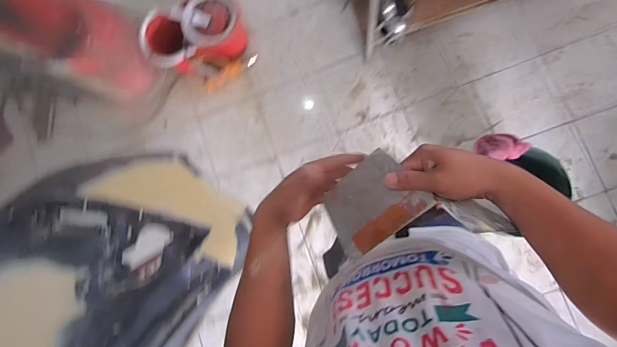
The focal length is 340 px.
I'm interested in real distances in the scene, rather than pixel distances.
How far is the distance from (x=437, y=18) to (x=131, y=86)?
132.5 cm

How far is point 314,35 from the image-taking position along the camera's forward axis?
1.46 m

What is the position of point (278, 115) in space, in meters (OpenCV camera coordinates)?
(-0.133, -0.258, 1.496)

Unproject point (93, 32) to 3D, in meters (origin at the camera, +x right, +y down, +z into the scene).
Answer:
(-0.734, -0.480, 1.142)

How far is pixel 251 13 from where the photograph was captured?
1.61m

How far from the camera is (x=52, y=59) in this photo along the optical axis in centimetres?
109.2

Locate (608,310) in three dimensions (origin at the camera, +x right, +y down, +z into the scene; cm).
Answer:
(30.9, 14.0, 34.4)

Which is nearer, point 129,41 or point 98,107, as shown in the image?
point 129,41

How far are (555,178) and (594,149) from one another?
45.5 cm

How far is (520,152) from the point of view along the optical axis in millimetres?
1051

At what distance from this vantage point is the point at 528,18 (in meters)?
1.35

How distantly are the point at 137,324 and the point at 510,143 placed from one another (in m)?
1.10

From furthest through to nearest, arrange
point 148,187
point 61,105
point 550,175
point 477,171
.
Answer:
point 61,105 → point 550,175 → point 148,187 → point 477,171

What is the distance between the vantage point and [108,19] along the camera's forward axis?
116.2 centimetres

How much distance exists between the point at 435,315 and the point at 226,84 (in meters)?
1.39

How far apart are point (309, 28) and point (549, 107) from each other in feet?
3.39

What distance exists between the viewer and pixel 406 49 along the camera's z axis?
1.48 metres

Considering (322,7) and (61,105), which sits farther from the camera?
(61,105)

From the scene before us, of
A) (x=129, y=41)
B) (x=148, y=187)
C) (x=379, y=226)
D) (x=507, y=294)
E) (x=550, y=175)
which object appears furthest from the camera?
(x=129, y=41)

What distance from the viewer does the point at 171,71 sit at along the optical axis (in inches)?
58.99

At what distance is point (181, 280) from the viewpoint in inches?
22.39

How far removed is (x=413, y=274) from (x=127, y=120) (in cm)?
157.7

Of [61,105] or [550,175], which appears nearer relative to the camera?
[550,175]
